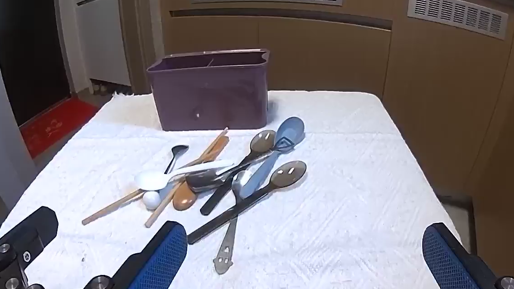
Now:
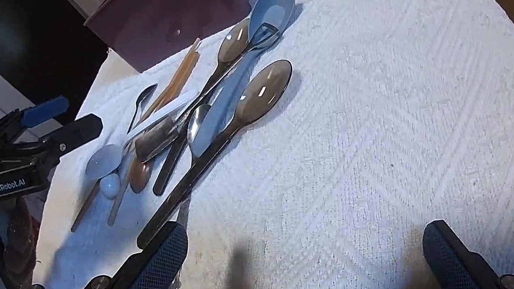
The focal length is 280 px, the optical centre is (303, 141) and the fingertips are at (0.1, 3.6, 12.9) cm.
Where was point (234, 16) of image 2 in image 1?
[257, 124]
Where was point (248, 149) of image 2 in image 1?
[278, 200]
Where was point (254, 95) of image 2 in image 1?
[284, 174]
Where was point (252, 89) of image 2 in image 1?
[282, 171]
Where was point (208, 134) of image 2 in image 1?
[251, 187]
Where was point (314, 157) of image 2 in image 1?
[318, 210]
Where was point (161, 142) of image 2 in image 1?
[207, 184]
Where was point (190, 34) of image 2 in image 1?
[214, 121]
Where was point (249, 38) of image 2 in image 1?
[274, 143]
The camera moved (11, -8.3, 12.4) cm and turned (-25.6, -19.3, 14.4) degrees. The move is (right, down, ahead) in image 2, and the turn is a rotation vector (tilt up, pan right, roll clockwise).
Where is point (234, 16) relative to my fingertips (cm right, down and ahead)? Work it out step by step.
In image 1: (257, 124)
Lens distortion: too large to triangulate
Depth ~ 25.7 cm
Right of the camera ~ -7.0 cm
Down from the camera ~ -12.6 cm
From the fingertips = (right, down, depth) - fingertips = (-7.0, -12.6, 25.7) - (0.1, 3.6, 12.9) = (-7.1, -16.2, 12.8) cm
Would the fingertips close on that exact spot? no
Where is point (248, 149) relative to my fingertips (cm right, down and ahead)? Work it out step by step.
In image 1: (278, 200)
Lens distortion: small
Corrected for the turn = (278, 200) rotated by (25.6, 19.3, -14.4) degrees = (374, 65)
Shift in x = 374 - 248 = 126 px
Pixels from centre = 374 - 303 = 71 px
Depth = (focal length * move right - pixels from centre * move ahead) / shift = (280 * 11 - 71 * 12.4) / 126 = (3080 - 880.4) / 126 = 2199.6 / 126 = 17.5 cm
Right of the camera = (x - centre x) * depth / focal length = (248 - 303) * 17.5 / 280 = -3.4 cm
Down from the camera = (y - centre y) * depth / focal length = (149 - 141) * 17.5 / 280 = 0.5 cm
From the fingertips = (right, down, depth) - fingertips = (-3.4, 0.5, 17.5) - (0.1, 3.6, 12.9) = (-3.5, -3.1, 4.6) cm
Would the fingertips close on that exact spot? no
